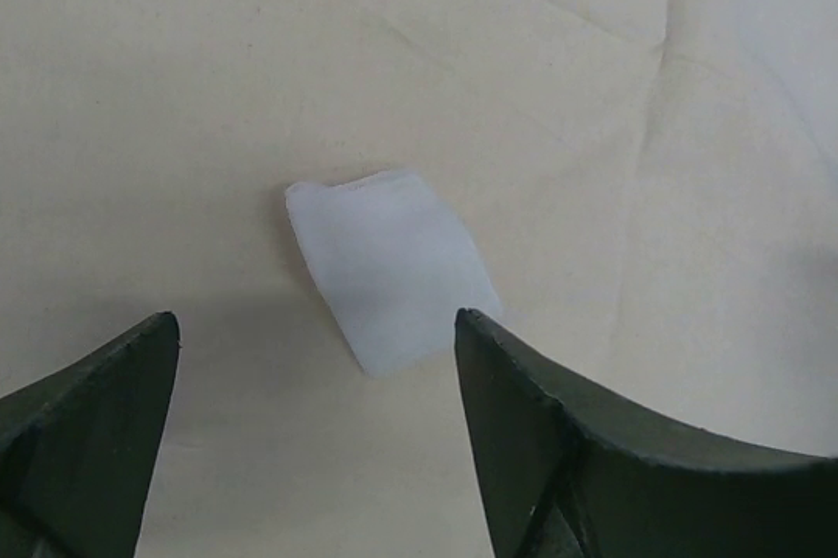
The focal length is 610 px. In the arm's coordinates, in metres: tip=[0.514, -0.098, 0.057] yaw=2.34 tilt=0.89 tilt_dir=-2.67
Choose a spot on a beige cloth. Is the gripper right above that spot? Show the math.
Beige cloth: at (114, 39)
Going straight down, the gripper lands at: (281, 300)
Gap right in the picture ≈ -0.047 m
Gap up in the picture ≈ 0.072 m
Picture right, in the arm's axes = (cos(yaw), sin(yaw)) = (cos(2.34), sin(2.34)) = (-0.696, 0.718)
Picture up, in the arm's axes = (-sin(yaw), cos(yaw)) = (-0.718, -0.696)
Move = gap right × picture right + gap up × picture up = -0.047 × (-0.696, 0.718) + 0.072 × (-0.718, -0.696) = (-0.019, -0.084) m
Target = tip + move = (0.514, -0.098) + (-0.019, -0.084) = (0.495, -0.182) m
Distance to move = √((-0.019)² + (-0.084)²) = 0.086 m
Lined up (within 0.02 m)? 0.086 ≥ 0.02, so no
